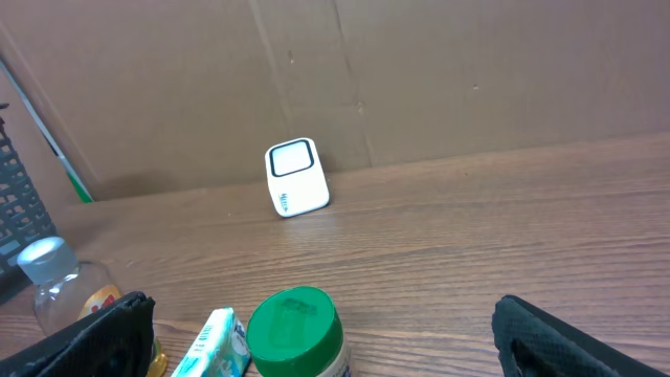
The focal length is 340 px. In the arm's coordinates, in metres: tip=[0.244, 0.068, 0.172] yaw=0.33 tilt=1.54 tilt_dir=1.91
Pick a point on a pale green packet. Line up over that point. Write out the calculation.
Pale green packet: at (217, 355)
Going straight down, the gripper lands: below the image
Gap right in the image ≈ -0.135 m
Gap up in the image ≈ 0.115 m
Image right, in the arm's axes = (cos(yaw), sin(yaw)) = (cos(0.33), sin(0.33)) = (0.946, 0.324)
Image up, in the arm's axes = (-sin(yaw), cos(yaw)) = (-0.324, 0.946)
Move = gap right * image right + gap up * image up = -0.135 * (0.946, 0.324) + 0.115 * (-0.324, 0.946) = (-0.165, 0.065) m
Goal = tip + move = (0.244, 0.068) + (-0.165, 0.065) = (0.079, 0.133) m
Distance to move = sqrt((-0.165)^2 + 0.065^2) = 0.177 m
Lined up to begin with (within 0.02 m)? 0.177 >= 0.02, so no
